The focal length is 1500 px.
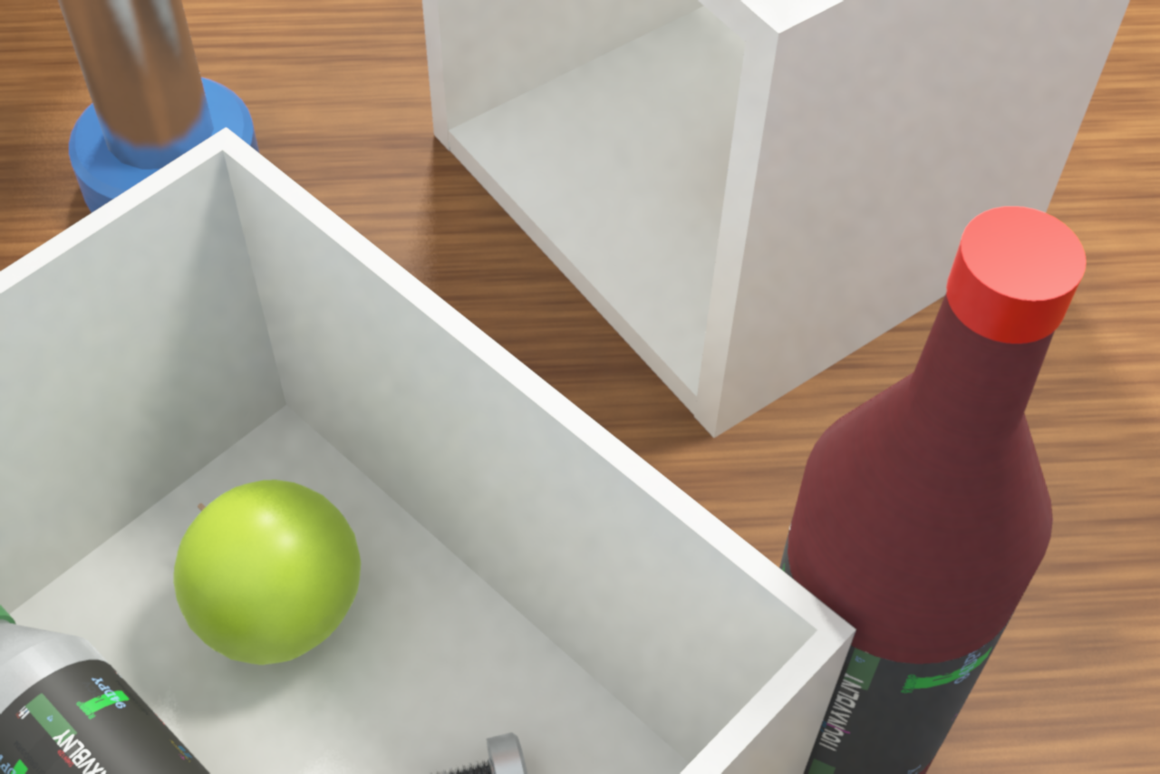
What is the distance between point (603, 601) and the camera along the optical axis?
22.12 inches

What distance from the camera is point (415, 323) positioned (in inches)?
20.88

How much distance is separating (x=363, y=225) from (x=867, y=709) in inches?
15.28

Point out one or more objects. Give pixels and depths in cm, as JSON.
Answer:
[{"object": "bottle", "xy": [935, 501], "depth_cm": 41.9}]

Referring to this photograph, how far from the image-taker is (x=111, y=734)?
529mm

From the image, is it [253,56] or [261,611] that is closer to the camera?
[261,611]

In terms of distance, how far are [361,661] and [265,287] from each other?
0.159 metres

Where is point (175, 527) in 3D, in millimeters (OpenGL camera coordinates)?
(-177, -61, -660)

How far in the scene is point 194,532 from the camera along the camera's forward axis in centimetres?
58.5

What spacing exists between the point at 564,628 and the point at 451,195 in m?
0.267

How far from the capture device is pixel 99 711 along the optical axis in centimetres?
53.5

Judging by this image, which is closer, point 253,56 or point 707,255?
point 707,255

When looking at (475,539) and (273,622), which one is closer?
(273,622)

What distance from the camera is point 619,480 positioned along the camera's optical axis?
48.8cm

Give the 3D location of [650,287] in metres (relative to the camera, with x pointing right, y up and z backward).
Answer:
(0.034, 0.048, -0.727)

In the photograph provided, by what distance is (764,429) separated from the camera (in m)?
0.698

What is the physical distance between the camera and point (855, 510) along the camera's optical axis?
436mm

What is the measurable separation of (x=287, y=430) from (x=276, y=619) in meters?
0.136
